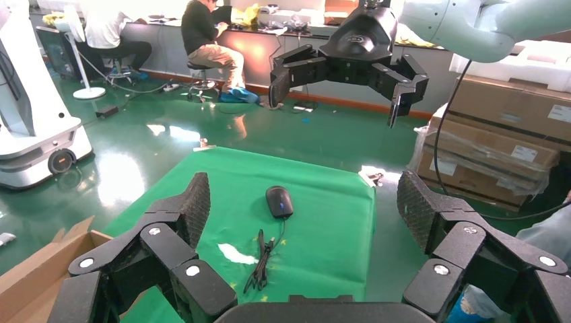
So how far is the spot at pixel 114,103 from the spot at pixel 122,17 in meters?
About 1.15 metres
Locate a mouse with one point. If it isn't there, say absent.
279,201
